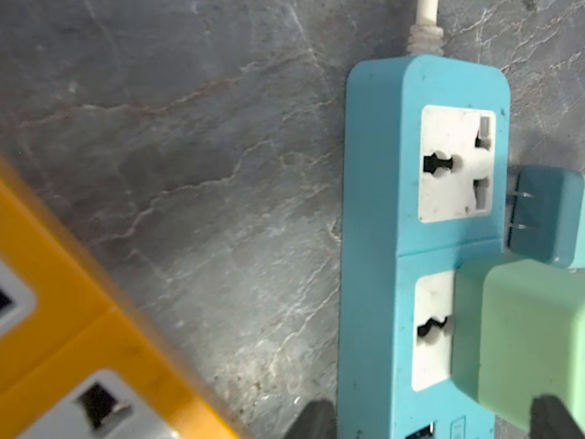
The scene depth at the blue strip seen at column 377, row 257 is 14.4 cm.
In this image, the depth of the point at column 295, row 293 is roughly 15.9 cm.
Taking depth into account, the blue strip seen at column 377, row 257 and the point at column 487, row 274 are 3.4 cm apart.
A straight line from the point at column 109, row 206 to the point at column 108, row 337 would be 3.7 cm long.
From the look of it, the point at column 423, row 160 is 13.9 cm from the camera.
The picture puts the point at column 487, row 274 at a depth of 13.4 cm.
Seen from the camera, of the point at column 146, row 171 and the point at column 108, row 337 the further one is the point at column 146, row 171.
